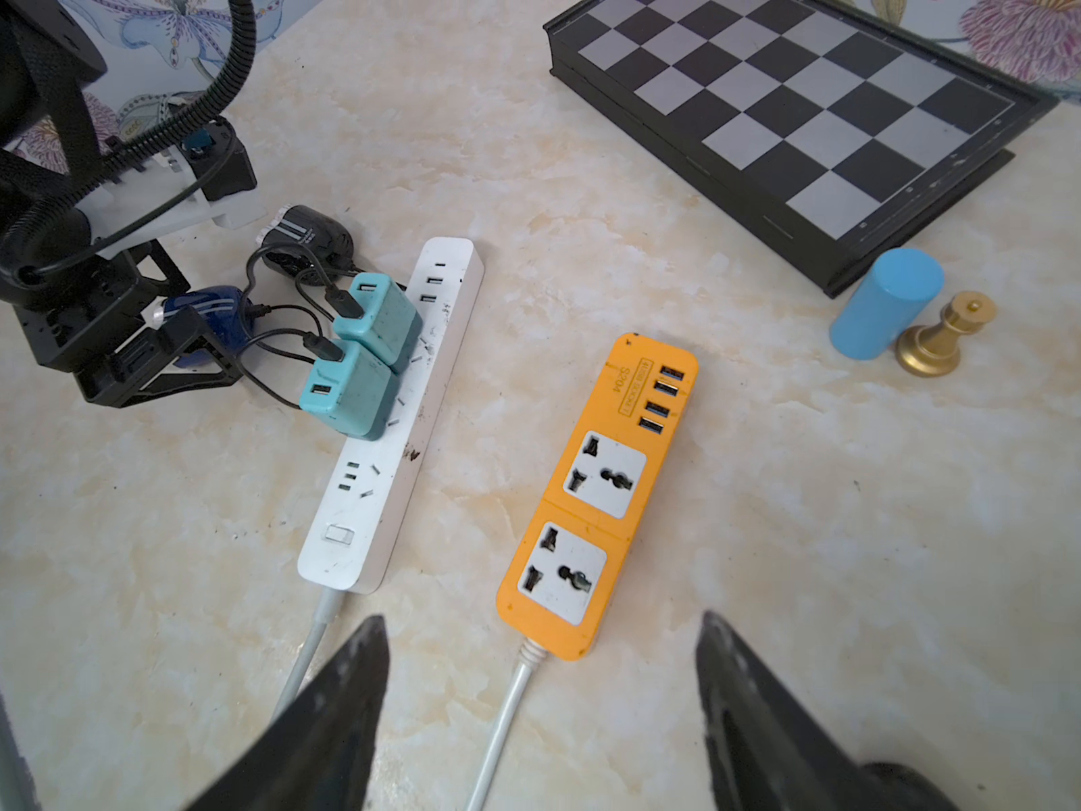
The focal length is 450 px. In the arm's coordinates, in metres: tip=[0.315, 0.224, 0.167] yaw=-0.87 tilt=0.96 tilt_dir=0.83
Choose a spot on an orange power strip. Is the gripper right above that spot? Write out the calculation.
Orange power strip: at (558, 586)
Where the gripper would land: (590, 648)
Error right in the image ≈ -0.015 m
Error up in the image ≈ 0.024 m
Image right, in the arm's axes = (cos(yaw), sin(yaw)) = (cos(-0.87), sin(-0.87)) = (0.645, -0.764)
Image up, in the arm's axes = (-sin(yaw), cos(yaw)) = (0.764, 0.645)
Move = error right × image right + error up × image up = -0.015 × (0.645, -0.764) + 0.024 × (0.764, 0.645) = (0.009, 0.027) m
Target = tip + move = (0.315, 0.224) + (0.009, 0.027) = (0.324, 0.251) m
Length of the move = √(0.009² + 0.027²) = 0.028 m
Lined up (within 0.02 m)? 0.028 ≥ 0.02, so no
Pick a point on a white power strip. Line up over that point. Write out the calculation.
White power strip: at (346, 550)
Where the gripper would land: (590, 648)
Error right in the image ≈ -0.133 m
Error up in the image ≈ 0.043 m
Image right, in the arm's axes = (cos(yaw), sin(yaw)) = (cos(-0.87), sin(-0.87)) = (0.645, -0.764)
Image up, in the arm's axes = (-sin(yaw), cos(yaw)) = (0.764, 0.645)
Move = error right × image right + error up × image up = -0.133 × (0.645, -0.764) + 0.043 × (0.764, 0.645) = (-0.053, 0.129) m
Target = tip + move = (0.315, 0.224) + (-0.053, 0.129) = (0.262, 0.353) m
Length of the move = √((-0.053)² + 0.129²) = 0.139 m
Lined up before the move (within 0.02 m)? 0.139 ≥ 0.02, so no
